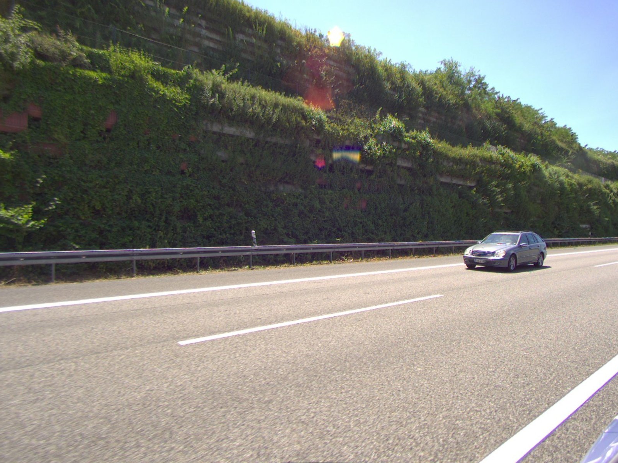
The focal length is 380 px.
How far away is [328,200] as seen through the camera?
2005cm

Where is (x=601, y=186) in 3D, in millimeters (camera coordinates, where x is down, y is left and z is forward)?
(-5956, -40693, 52097)

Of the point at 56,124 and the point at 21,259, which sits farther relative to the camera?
the point at 56,124

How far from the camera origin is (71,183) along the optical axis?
43.0 ft

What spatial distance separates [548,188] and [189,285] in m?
41.5

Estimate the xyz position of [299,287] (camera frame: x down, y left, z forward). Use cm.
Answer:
(130, 22, 930)

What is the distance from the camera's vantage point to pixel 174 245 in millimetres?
14493

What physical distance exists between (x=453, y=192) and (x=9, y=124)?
25387 millimetres

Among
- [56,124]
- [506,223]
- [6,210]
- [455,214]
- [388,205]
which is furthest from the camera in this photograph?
[506,223]

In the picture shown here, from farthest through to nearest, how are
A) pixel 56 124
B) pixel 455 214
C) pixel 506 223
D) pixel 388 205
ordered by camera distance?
pixel 506 223 > pixel 455 214 > pixel 388 205 > pixel 56 124

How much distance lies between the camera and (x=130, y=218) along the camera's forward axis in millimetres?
14225

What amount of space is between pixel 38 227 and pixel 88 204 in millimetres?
1894

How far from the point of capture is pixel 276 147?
61.5 feet

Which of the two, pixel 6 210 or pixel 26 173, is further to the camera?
pixel 26 173

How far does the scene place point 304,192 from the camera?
19.5 meters

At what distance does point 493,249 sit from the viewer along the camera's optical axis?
13852 mm

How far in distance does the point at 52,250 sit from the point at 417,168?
69.3 feet

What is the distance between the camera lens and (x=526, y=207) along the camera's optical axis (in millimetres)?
35391

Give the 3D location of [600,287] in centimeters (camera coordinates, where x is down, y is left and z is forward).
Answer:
(136, -729, 942)

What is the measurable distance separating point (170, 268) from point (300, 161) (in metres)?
8.54

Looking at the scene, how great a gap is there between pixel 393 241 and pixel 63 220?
16412 mm

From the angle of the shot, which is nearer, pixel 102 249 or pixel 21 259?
pixel 21 259

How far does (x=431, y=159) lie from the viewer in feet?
90.4
